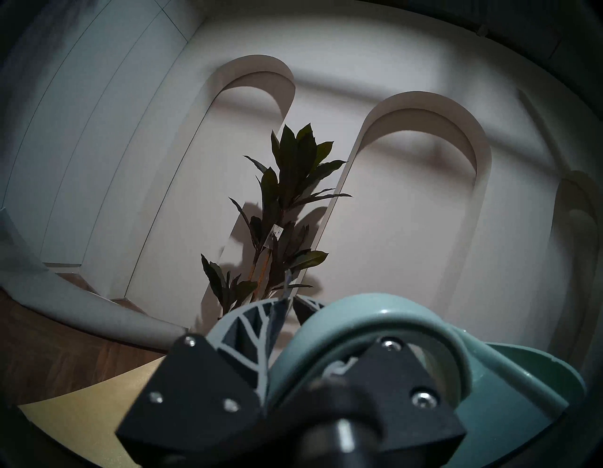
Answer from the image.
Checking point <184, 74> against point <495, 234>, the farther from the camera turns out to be point <184, 74>.
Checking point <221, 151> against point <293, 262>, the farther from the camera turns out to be point <221, 151>.
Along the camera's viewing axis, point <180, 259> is 5.4 ft out.
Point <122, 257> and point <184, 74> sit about 5.1 ft from each other.
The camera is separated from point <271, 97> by 5.7 ft.
